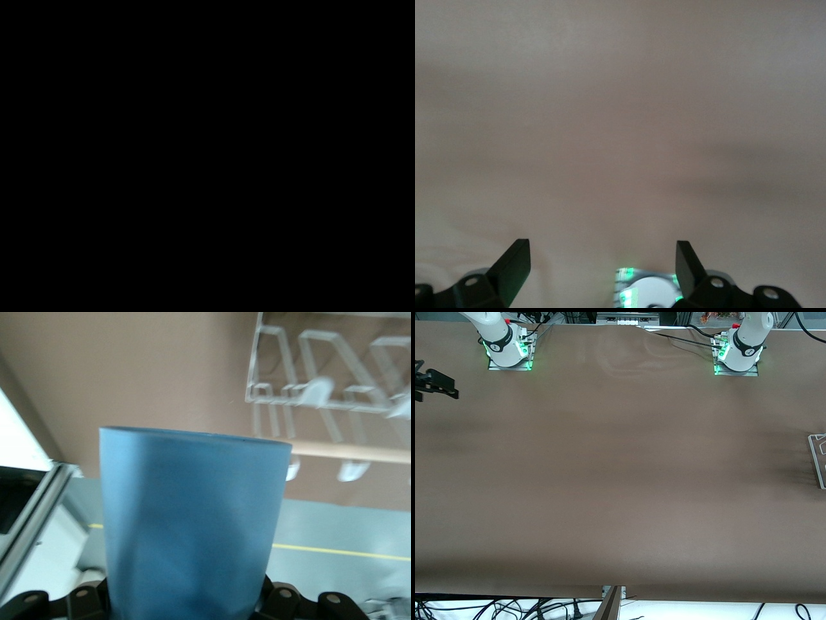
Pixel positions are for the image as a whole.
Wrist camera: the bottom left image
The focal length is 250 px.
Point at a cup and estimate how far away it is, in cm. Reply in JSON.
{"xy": [192, 523], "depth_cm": 8.6}
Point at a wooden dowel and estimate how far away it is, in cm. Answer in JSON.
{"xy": [350, 449], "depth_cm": 22.1}
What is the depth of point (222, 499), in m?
0.083
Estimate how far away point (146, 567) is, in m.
0.091
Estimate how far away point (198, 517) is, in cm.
8.5
